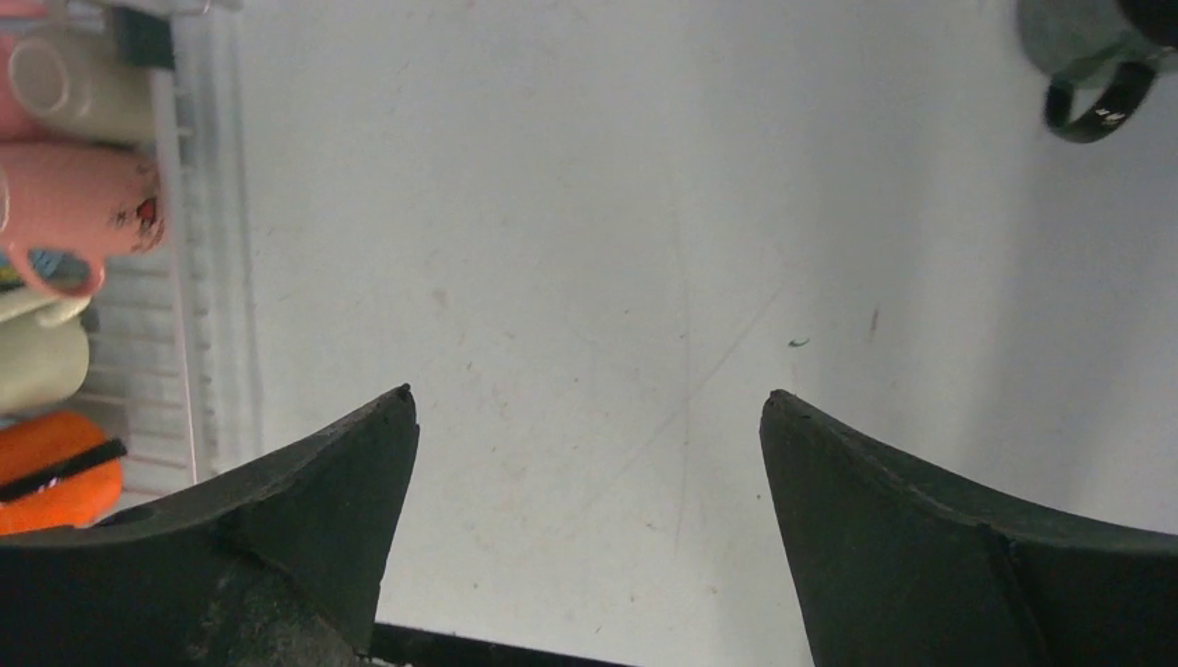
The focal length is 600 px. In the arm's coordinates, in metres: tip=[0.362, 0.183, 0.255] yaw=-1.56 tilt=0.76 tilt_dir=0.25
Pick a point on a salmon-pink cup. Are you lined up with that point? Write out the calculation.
Salmon-pink cup: pixel (79, 191)
Going straight down, the gripper lands at: (671, 300)
Error right in the image ≈ -0.327 m
Error up in the image ≈ 0.065 m
Image right, in the arm's axes = (cos(yaw), sin(yaw)) = (cos(-1.56), sin(-1.56)) = (0.011, -1.000)
Image up, in the arm's axes = (-sin(yaw), cos(yaw)) = (1.000, 0.011)
Move = error right · image right + error up · image up = -0.327 · (0.011, -1.000) + 0.065 · (1.000, 0.011) = (0.061, 0.328) m
Target = tip + move = (0.362, 0.183) + (0.061, 0.328) = (0.423, 0.511) m
Length of the move = √(0.061² + 0.328²) = 0.334 m
Lined up (within 0.02 m)? 0.334 ≥ 0.02, so no
